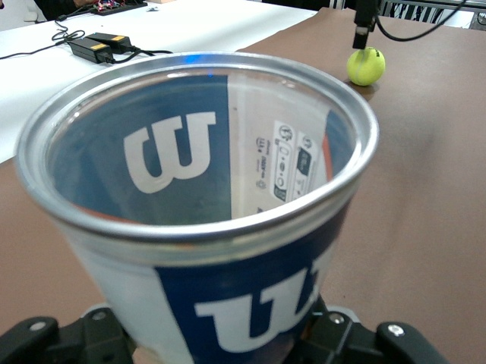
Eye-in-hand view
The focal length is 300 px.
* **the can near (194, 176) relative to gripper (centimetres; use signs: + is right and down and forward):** [-1.6, -6.8, -0.7]
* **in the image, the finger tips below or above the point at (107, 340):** above
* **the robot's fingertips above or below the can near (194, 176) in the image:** below
